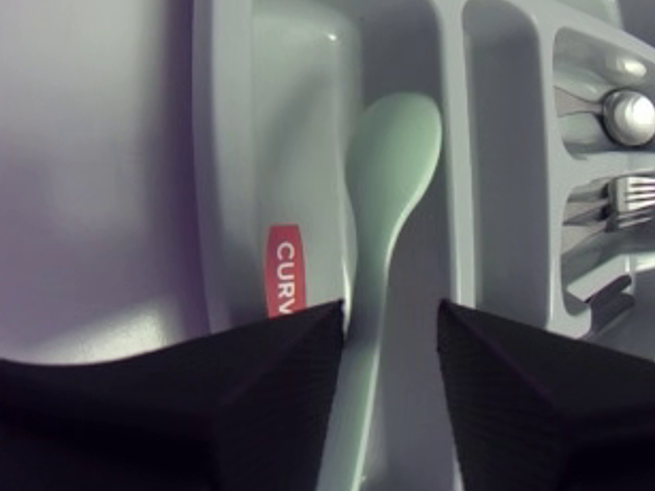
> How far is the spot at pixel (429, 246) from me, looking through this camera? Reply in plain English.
Around 14.3 centimetres.
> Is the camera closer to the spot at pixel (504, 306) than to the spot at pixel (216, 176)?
no
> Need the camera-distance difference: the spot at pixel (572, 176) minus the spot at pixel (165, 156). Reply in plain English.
4.3 centimetres farther.
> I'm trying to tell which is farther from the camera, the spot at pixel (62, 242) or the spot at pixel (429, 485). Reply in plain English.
The spot at pixel (429, 485) is further away.
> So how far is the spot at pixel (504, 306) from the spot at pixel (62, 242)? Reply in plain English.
I'd say 15.4 centimetres.
